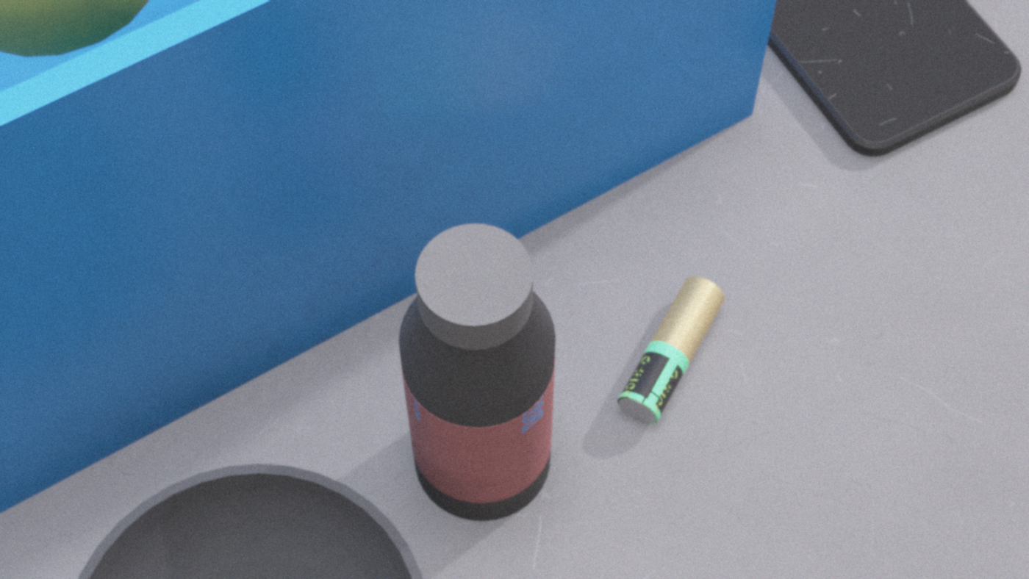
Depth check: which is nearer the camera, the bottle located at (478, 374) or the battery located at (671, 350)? the bottle
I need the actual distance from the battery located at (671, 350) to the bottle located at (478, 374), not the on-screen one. 10.8 cm
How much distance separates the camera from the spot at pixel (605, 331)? 54.6 cm
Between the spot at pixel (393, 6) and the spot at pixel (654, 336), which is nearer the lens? the spot at pixel (393, 6)
